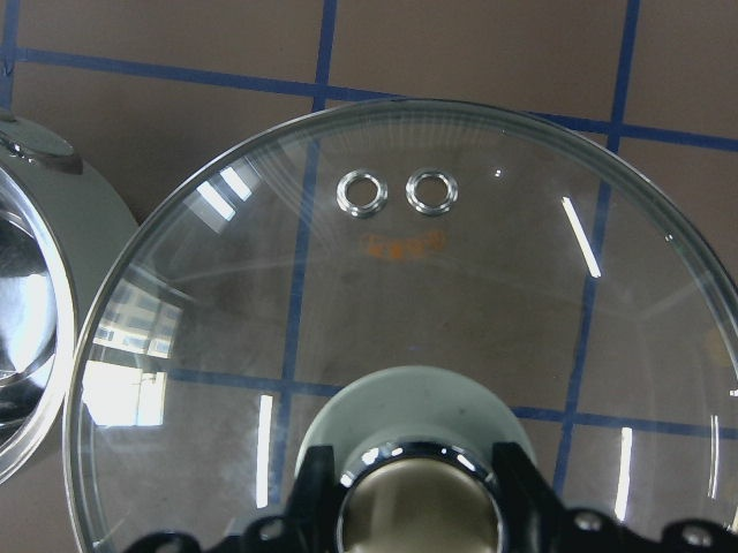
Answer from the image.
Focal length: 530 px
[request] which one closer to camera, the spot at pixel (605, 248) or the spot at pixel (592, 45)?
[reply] the spot at pixel (605, 248)
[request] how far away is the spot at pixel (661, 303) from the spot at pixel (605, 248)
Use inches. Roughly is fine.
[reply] 1 inch
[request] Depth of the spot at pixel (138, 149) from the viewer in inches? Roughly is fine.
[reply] 16 inches
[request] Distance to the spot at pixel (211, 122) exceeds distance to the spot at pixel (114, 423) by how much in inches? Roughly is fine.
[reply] 8 inches
